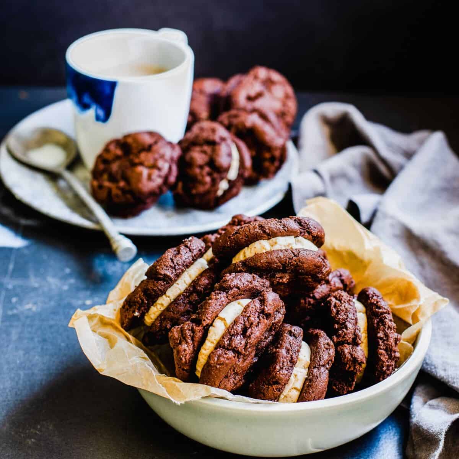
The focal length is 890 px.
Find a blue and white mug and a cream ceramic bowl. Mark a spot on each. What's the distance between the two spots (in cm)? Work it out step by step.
Blue and white mug: at (129, 85), depth: about 60.0 cm
Cream ceramic bowl: at (290, 417), depth: about 40.2 cm
Difference in the image plane: about 20.5 cm
Depth difference = 60.0 - 40.2 = 19.8 cm
Distance = sqrt(difference in the image plane^2 + depth difference^2) = sqrt(20.5^2 + 19.8^2) = 28.5 cm
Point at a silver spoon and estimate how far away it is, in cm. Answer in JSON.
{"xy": [59, 168], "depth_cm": 65.4}
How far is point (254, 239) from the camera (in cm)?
44.3
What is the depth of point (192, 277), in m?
0.454
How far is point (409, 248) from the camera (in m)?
0.581
